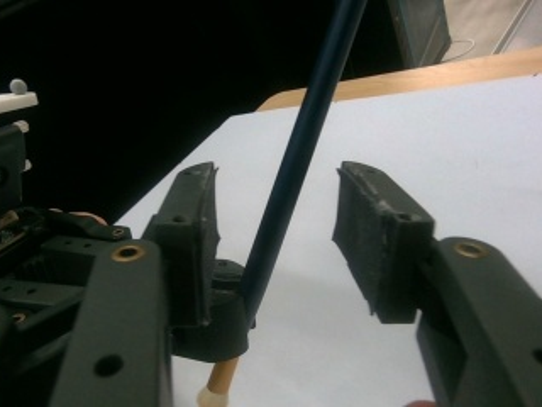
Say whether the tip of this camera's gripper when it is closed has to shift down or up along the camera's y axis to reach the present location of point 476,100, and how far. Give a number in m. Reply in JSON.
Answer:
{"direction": "up", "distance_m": 0.097}

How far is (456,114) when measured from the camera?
13.03 inches

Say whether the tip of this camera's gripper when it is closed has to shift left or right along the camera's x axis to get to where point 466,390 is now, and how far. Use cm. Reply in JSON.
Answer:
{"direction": "right", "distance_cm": 2.7}

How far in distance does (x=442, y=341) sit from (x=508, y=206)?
0.200 metres

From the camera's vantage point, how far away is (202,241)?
0.075 metres

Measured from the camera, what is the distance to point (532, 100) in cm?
30.1

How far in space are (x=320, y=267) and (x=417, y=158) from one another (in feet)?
0.414

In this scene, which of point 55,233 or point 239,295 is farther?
point 55,233

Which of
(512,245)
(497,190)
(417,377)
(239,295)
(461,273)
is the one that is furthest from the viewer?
(497,190)

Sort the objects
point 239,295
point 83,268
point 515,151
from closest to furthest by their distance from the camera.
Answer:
point 239,295 → point 83,268 → point 515,151

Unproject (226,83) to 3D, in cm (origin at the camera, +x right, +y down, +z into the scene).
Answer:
(-17.9, -47.2, 144.8)

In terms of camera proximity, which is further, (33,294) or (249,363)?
(249,363)

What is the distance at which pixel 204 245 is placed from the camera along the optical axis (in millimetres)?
78

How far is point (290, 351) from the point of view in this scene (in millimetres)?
218

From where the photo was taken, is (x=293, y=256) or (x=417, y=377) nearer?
(x=417, y=377)

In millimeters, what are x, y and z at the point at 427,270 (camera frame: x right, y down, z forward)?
(32, 14, 76)

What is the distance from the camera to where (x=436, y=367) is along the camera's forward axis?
0.073 meters

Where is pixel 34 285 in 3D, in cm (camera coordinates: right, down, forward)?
(-8.0, 2.8, 12.0)

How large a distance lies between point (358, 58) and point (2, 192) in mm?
1421

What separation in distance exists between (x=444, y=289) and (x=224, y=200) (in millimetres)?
334

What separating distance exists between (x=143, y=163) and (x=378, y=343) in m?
1.144

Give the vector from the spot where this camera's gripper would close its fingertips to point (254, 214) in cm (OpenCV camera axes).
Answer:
(-1.9, 0.4, 23.5)

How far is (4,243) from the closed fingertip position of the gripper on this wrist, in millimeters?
113

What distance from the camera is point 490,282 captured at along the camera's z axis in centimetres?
6.5

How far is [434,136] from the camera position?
12.61 inches

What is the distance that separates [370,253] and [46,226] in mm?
141

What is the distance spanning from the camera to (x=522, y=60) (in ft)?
1.268
